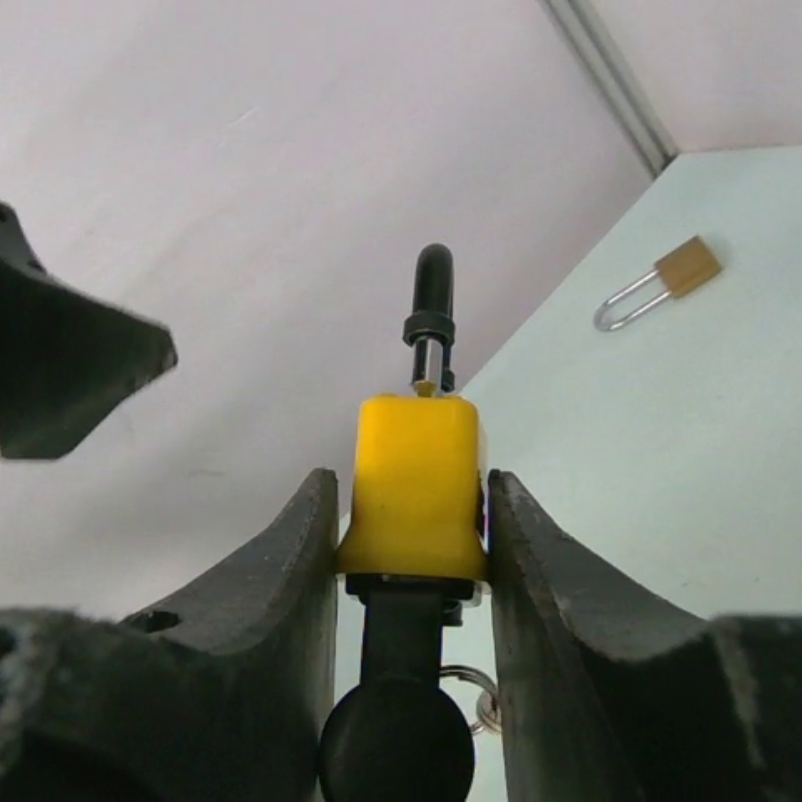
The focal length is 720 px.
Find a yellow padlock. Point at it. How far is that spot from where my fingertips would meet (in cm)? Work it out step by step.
Where the fingertips would meet: pixel (419, 486), depth ≈ 14.9 cm
Yellow padlock: pixel (416, 477), depth ≈ 12.6 cm
Ahead = object depth - fingertip depth = 12.6 - 14.9 = -2.3 cm
Right of the fingertips ≈ 0.0 cm
Down from the fingertips ≈ -0.4 cm
Distance = √(ahead² + right² + down²) = √((-2.3)² + 0.0² + (-0.4)²) = 2.3 cm
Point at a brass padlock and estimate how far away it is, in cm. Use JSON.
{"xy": [664, 276], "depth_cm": 62.3}
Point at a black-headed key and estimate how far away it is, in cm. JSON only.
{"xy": [396, 736], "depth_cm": 10.0}
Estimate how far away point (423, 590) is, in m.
0.118
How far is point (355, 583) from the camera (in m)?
0.119
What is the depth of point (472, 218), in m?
0.777
